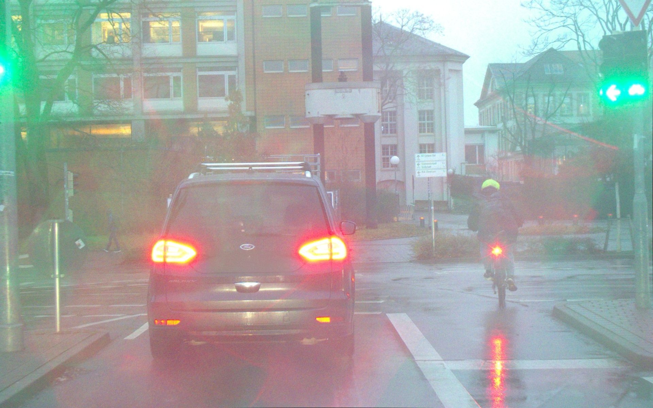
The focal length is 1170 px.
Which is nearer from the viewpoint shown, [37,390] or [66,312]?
[37,390]

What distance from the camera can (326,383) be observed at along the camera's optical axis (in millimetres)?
9449

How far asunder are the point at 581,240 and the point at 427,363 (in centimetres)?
175

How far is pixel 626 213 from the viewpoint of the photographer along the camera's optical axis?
33.9 ft

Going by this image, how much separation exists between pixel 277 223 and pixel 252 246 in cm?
28

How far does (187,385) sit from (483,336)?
2763mm

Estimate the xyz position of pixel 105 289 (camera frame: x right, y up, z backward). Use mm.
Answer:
(-1807, -731, -9620)

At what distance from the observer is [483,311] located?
1036 centimetres

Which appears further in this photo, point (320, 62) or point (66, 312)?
point (320, 62)

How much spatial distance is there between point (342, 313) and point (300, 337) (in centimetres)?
40

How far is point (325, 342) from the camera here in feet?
31.3

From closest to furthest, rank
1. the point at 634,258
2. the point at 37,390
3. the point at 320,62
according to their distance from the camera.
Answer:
1. the point at 37,390
2. the point at 634,258
3. the point at 320,62

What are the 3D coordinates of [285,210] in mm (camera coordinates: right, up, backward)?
(-322, -86, -9638)

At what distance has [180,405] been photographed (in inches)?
371

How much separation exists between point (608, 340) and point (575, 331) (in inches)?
11.6

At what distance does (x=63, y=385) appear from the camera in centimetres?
929

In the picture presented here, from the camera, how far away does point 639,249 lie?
33.8ft

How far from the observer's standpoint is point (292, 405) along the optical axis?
9.45 metres

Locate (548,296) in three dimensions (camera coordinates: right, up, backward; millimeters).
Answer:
(1996, -856, -10371)

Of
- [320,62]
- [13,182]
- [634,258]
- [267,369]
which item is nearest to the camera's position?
[267,369]

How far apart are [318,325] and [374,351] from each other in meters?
0.51

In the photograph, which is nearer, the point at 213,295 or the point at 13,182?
the point at 213,295

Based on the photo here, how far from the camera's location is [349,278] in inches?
379
